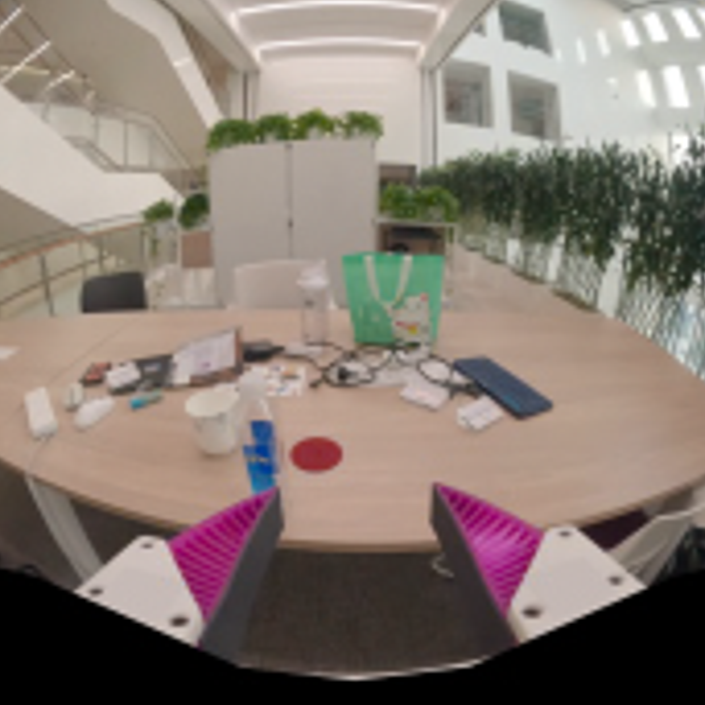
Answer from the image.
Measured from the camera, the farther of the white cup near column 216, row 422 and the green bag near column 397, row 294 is the green bag.
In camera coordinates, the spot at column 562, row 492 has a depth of 19.1 inches.
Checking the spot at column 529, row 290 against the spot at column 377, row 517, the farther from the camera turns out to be the spot at column 529, row 290.
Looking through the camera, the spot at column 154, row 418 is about 26.7 inches away.
